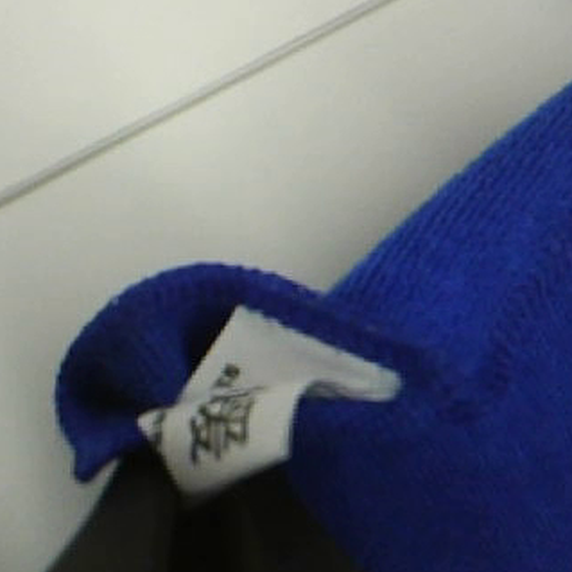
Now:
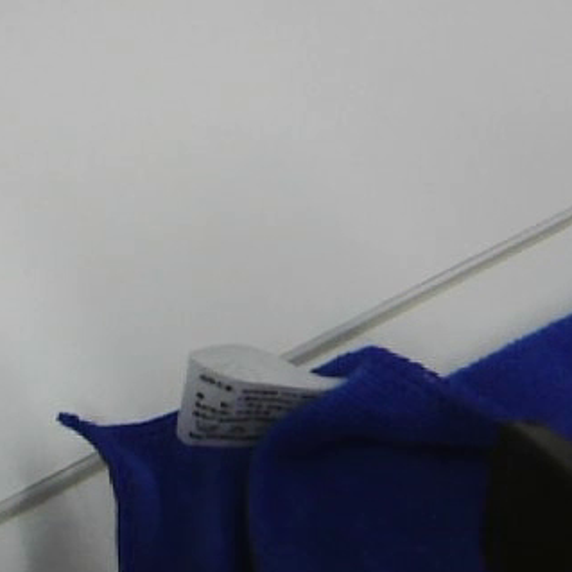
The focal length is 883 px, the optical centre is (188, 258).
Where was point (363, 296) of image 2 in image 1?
[64, 148]
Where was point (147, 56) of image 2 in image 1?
out of view
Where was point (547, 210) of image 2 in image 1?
[212, 81]
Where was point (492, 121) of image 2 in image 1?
[177, 0]
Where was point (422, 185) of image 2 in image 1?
[117, 54]
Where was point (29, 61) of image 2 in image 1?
out of view
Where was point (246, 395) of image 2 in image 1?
moved
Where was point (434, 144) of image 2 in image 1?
[130, 18]
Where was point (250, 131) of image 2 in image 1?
out of view
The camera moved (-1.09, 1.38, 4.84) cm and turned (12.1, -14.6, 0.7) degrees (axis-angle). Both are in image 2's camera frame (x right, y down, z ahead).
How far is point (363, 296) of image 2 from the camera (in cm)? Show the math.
Match in image 1: (64, 148)
Lens distortion: small
Without the rotation = (64, 148) rotated by (-12.1, 14.6, -0.7) degrees = (291, 336)
Parallax in x = 291 - 363 = -72 px
Pixels from centre = 291 - 188 = 103 px
Depth = (focal length * move right - pixels from centre * move ahead) / parallax = (883 * (-1.09) - 103 * 4.84) / (-72) = (-962.47 - 498.52) / (-72) = -1460.99 / (-72) = 20.3 cm
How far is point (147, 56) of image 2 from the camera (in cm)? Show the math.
Match in image 1: out of view, so can't triangulate
Depth by eye ≈ 26.7 cm
